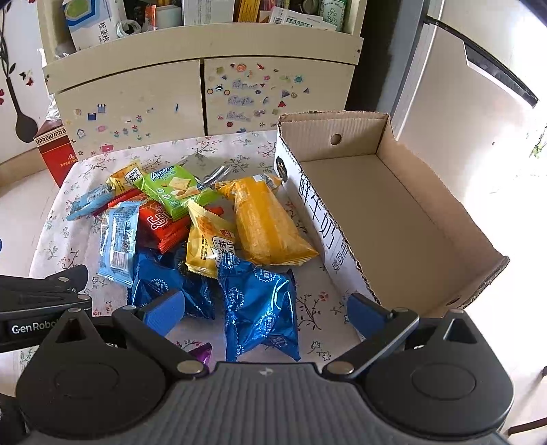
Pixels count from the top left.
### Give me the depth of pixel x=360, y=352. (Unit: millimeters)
~63 millimetres

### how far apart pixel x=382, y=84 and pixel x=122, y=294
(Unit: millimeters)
~564 millimetres

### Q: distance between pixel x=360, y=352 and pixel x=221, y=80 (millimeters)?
~414 millimetres

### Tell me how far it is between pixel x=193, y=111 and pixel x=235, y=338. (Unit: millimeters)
~369 millimetres

